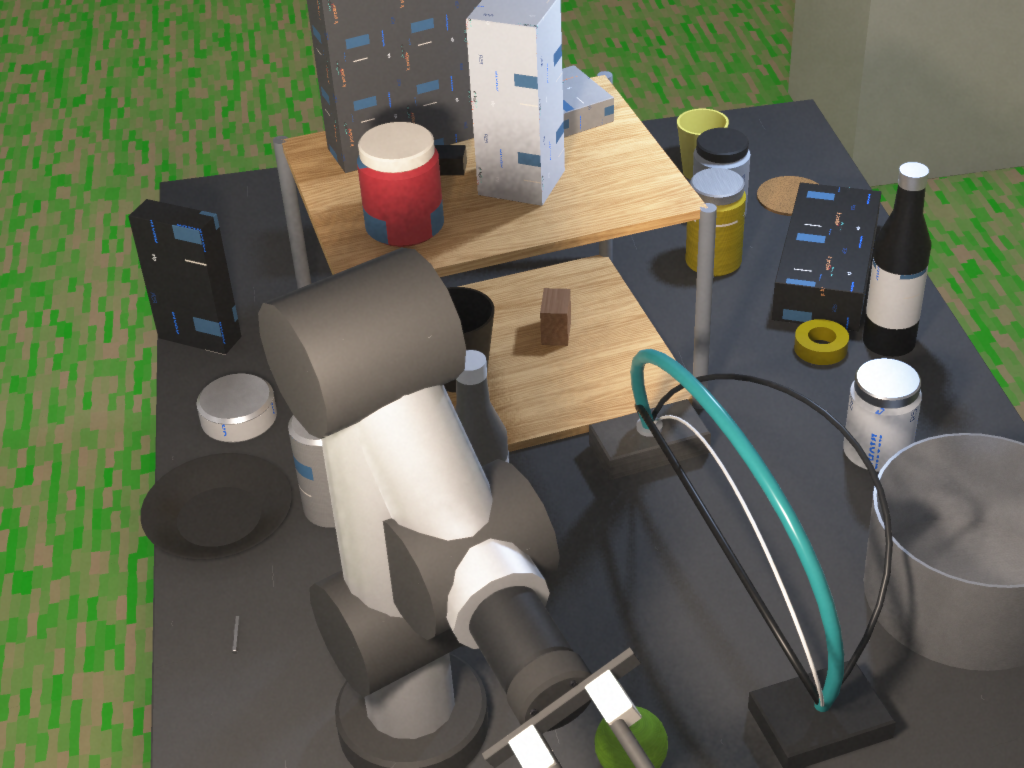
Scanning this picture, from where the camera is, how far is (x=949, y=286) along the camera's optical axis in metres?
3.30

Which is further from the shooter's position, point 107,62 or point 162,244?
point 107,62

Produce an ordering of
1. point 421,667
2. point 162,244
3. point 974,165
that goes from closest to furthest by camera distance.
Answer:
point 421,667
point 162,244
point 974,165

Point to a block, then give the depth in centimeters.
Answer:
(452, 159), 157.6 centimeters

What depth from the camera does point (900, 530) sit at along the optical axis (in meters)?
1.52

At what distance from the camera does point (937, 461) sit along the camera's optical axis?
1481 millimetres

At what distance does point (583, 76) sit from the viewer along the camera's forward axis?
1.68 m

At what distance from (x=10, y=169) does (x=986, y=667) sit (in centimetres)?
309.8

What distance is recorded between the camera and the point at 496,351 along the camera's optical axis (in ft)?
5.77

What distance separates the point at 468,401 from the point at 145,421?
1806 millimetres

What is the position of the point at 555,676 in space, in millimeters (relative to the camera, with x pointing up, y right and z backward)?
(-203, 30, -1053)

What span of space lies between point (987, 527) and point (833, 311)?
1.149 feet

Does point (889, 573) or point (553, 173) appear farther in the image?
point (553, 173)

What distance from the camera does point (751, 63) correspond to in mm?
4096

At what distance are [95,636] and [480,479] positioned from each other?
1.70 m

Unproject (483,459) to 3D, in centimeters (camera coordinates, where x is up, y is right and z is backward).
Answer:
(-7.2, -2.7, -144.0)

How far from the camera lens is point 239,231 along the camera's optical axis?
199.3 centimetres

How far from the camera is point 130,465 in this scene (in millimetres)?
2976
